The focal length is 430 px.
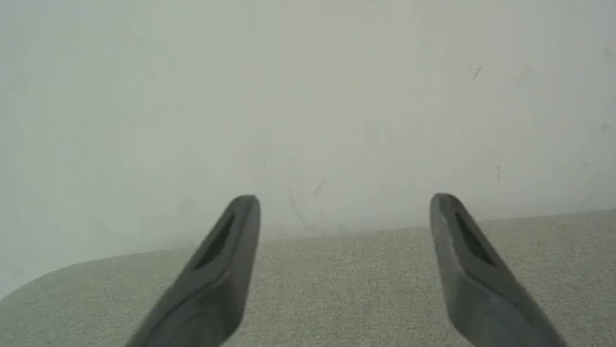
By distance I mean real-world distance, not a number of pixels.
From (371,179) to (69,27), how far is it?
38.2 centimetres

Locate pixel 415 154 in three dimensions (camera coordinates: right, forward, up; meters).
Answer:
(0.132, 0.521, 0.023)

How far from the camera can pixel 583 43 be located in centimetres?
43.5

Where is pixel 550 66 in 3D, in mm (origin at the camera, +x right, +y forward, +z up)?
(273, 452, 120)

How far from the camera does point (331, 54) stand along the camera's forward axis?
0.471 meters

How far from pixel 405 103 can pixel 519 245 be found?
0.708 ft

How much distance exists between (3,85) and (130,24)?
7.03 inches

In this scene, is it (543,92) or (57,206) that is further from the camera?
(57,206)

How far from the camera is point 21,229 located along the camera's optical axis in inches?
24.93

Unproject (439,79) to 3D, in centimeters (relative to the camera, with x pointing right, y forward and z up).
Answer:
(14.9, 47.3, 10.6)

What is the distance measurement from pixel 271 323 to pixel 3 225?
490 mm

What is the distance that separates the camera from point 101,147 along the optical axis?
0.560 m

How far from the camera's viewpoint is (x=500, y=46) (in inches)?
17.59

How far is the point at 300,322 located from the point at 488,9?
35.8 centimetres

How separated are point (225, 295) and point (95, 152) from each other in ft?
1.772

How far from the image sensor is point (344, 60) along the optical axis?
0.473m

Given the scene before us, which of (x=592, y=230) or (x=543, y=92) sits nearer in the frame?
(x=592, y=230)

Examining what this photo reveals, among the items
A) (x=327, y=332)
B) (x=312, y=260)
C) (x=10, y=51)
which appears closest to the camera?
(x=327, y=332)

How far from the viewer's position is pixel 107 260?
49.7cm

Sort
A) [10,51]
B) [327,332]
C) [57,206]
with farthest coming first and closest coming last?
[57,206] > [10,51] > [327,332]

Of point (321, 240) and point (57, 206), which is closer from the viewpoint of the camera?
point (321, 240)

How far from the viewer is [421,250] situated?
36.9 cm

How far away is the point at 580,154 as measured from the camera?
499mm
